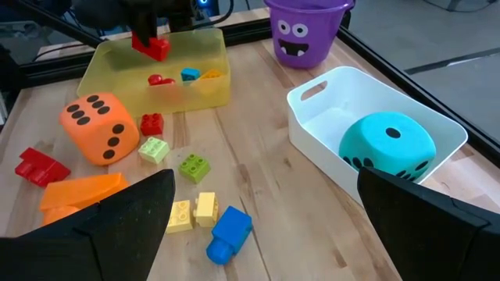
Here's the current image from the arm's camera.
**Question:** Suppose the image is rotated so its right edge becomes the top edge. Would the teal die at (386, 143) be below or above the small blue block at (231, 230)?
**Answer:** Above

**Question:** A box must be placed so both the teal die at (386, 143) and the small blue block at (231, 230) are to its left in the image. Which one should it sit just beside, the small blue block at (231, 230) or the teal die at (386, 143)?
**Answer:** The teal die

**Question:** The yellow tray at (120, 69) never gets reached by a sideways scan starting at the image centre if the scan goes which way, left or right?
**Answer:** Right

